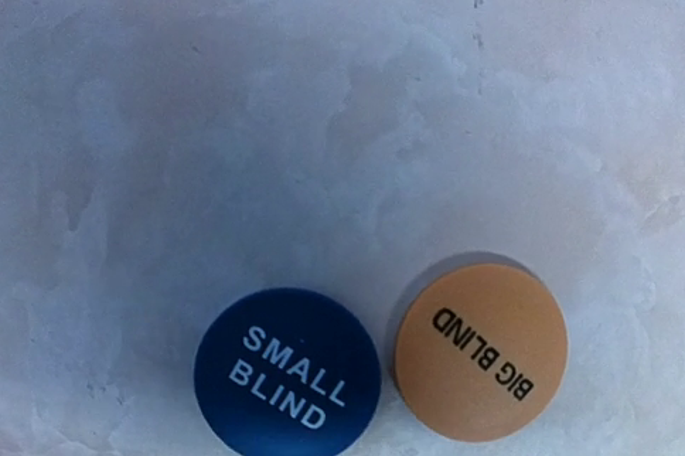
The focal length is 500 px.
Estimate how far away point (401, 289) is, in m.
0.128
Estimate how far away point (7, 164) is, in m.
0.121
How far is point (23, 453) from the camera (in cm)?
13.2
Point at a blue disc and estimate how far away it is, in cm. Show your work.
Location: (288, 371)
Edge pixels: (194, 378), (380, 378)
Apparent size = 380 - 194 = 186 px
Actual size ~ 4.8 cm
Distance = focal length * actual size / apparent size = 500 * 4.8 / 186 = 12.9 cm
